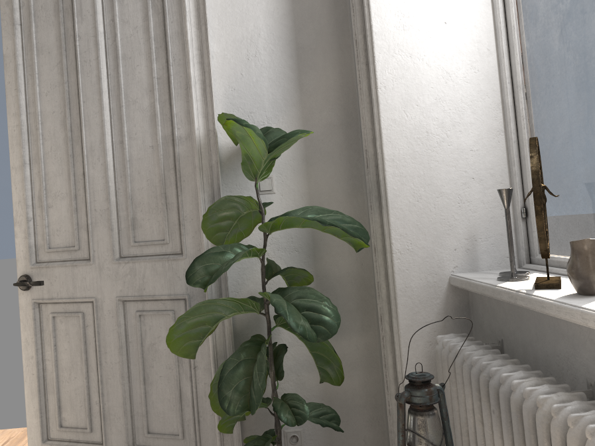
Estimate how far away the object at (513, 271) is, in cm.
186.3
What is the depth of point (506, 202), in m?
1.933
